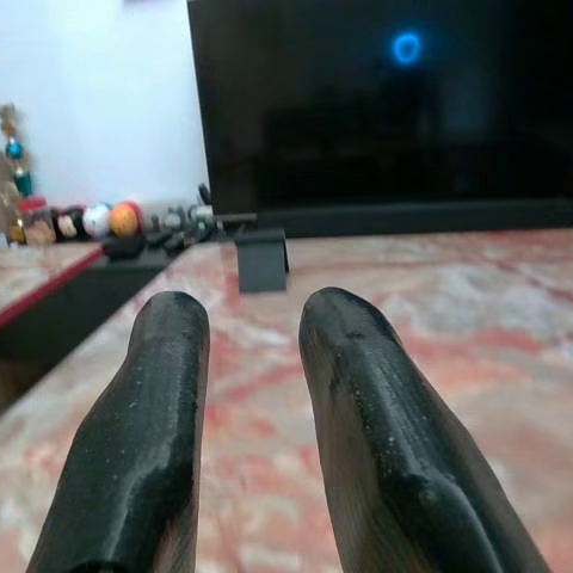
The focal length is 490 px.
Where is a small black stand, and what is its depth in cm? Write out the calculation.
Pixel: (262, 259)
Endpoints: (238, 264), (286, 259)
Size in the image = sqrt((286 - 238)^2 + (264 - 259)^2) = 48 px
Physical size ≈ 6.6 cm
Distance = focal length * physical size / size in the image = 490 * 6.6 / 48 = 67.4 cm
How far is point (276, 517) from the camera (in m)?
0.307
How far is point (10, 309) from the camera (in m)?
0.756
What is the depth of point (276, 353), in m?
0.499
